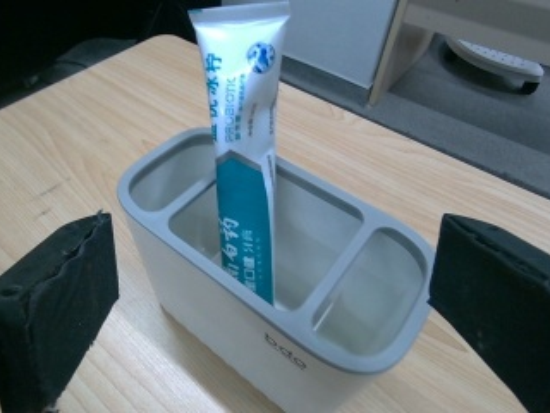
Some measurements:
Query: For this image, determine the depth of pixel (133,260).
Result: 27.8 centimeters
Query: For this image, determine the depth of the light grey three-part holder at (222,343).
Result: 20.7 centimeters
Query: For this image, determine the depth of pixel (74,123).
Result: 37.9 centimeters
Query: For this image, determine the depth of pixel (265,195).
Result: 18.8 centimeters
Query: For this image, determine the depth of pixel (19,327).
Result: 5.4 centimeters
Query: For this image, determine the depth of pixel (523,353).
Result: 7.3 centimeters
